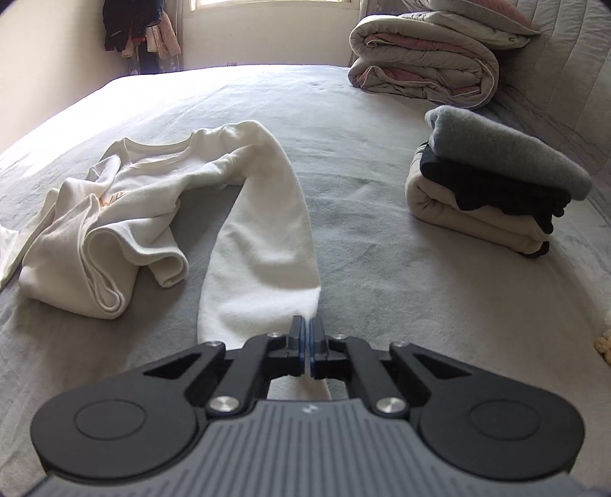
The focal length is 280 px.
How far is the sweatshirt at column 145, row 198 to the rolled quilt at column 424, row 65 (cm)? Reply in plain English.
It's about 88.3 centimetres.

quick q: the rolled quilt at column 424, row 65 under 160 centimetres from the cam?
yes

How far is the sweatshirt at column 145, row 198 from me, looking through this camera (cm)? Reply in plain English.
About 23.8 centimetres from the camera.

